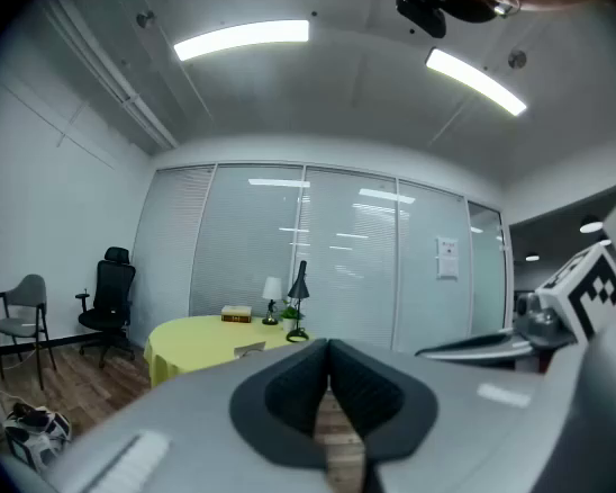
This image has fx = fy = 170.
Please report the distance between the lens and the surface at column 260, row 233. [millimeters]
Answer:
About 1711 mm
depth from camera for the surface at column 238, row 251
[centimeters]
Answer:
About 167.8 cm
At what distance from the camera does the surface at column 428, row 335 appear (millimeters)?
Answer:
About 1440 mm
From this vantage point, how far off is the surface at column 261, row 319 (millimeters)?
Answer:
About 1408 mm
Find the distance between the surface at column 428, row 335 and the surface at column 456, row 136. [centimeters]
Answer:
About 315.2 cm
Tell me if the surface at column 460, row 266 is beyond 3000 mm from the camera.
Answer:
No
